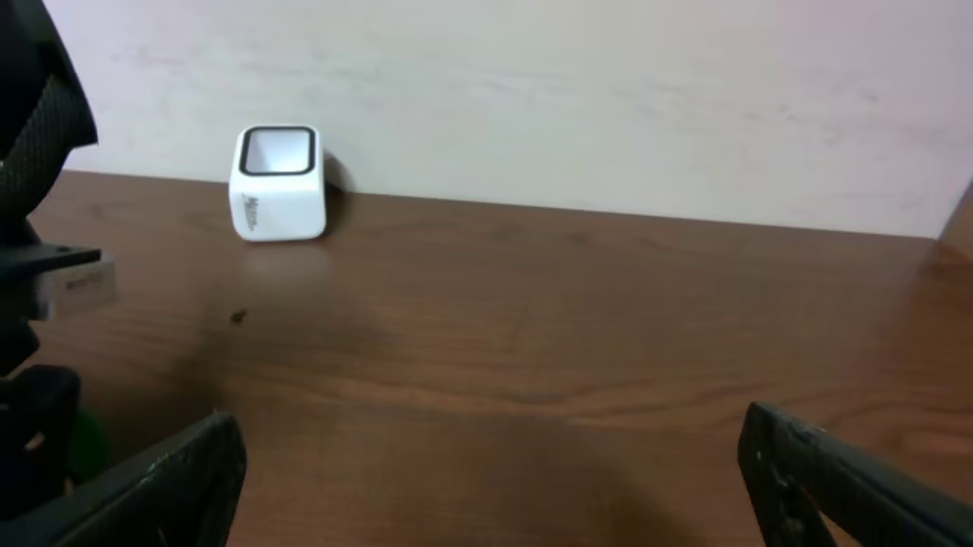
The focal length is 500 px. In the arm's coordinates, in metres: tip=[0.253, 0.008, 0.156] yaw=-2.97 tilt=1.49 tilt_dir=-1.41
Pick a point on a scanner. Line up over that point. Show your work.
Scanner: pixel (277, 184)
Where the gripper would land: below the image
Offset right in the image ≈ -0.190 m
Offset up in the image ≈ 0.378 m
Image right, in the arm's axes = (cos(yaw), sin(yaw)) = (cos(-2.97), sin(-2.97)) = (-0.985, -0.171)
Image up, in the arm's axes = (-sin(yaw), cos(yaw)) = (0.171, -0.985)
Move = offset right × image right + offset up × image up = -0.190 × (-0.985, -0.171) + 0.378 × (0.171, -0.985) = (0.252, -0.340) m
Target = tip + move = (0.253, 0.008) + (0.252, -0.340) = (0.505, -0.332) m
Length of the move = √(0.252² + (-0.340)²) = 0.423 m
Lined up to begin with (within 0.02 m)? 0.423 ≥ 0.02, so no
